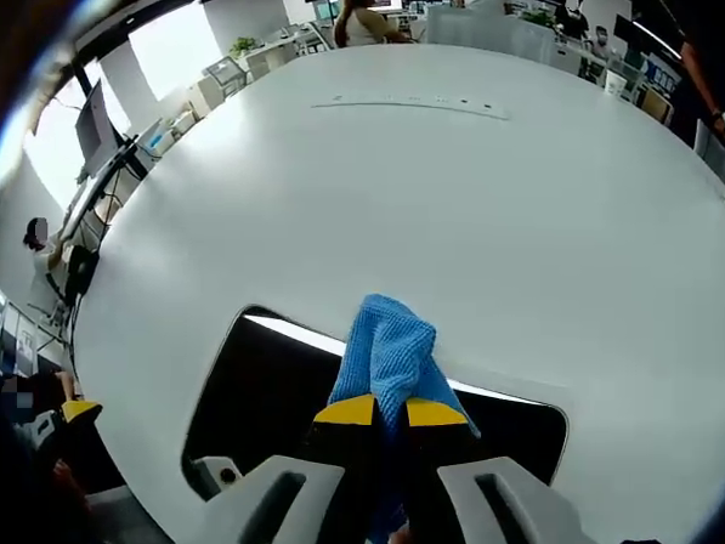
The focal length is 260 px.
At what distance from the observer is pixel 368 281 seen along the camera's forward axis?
17.0 cm

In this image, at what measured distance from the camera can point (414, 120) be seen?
27.6 cm

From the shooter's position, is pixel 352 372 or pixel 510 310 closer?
pixel 352 372

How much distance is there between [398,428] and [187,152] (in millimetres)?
602

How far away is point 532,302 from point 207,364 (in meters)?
0.237

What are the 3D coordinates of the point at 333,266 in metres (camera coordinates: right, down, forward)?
(-0.021, -0.004, 0.181)

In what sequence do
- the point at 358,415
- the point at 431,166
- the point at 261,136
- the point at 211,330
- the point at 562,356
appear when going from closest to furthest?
the point at 358,415 → the point at 562,356 → the point at 211,330 → the point at 431,166 → the point at 261,136

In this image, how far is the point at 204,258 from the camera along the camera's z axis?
8.59 inches

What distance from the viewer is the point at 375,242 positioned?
7.31 inches

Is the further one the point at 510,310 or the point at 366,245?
the point at 366,245

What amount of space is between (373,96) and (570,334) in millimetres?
406

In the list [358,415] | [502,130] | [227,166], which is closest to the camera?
[358,415]

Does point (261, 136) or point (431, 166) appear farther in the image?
point (261, 136)

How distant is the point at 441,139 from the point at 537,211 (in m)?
0.133

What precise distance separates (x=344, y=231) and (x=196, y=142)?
501 mm

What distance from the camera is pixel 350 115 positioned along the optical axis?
0.310 metres

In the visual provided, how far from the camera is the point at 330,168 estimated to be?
0.246 meters

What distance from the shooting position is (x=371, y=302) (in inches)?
5.25

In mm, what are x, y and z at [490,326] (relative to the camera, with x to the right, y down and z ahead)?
(77, 32, 139)

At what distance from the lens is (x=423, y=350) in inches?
4.24

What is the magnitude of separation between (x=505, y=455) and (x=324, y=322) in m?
0.136

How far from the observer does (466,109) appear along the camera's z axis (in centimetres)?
27.8

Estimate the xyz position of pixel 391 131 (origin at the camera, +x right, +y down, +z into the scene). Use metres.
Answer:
(0.032, -0.165, 0.267)
